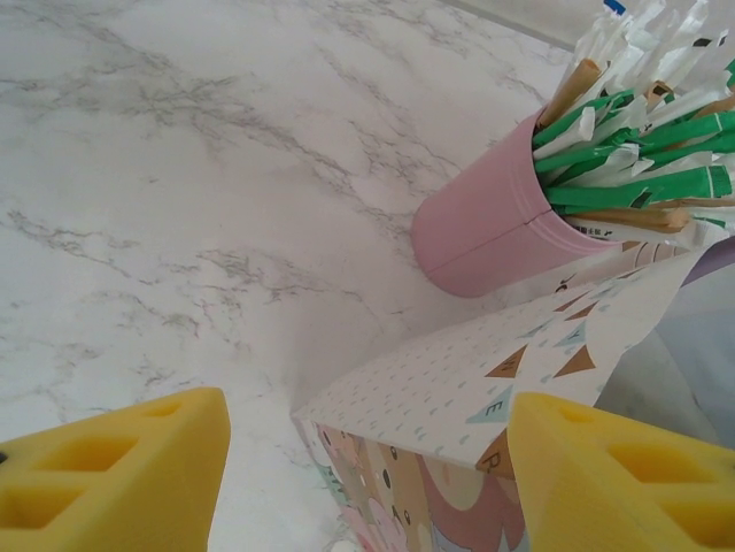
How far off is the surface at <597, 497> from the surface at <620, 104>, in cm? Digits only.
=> 21.1
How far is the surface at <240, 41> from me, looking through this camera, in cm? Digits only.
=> 39.2
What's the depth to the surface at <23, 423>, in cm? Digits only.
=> 27.2
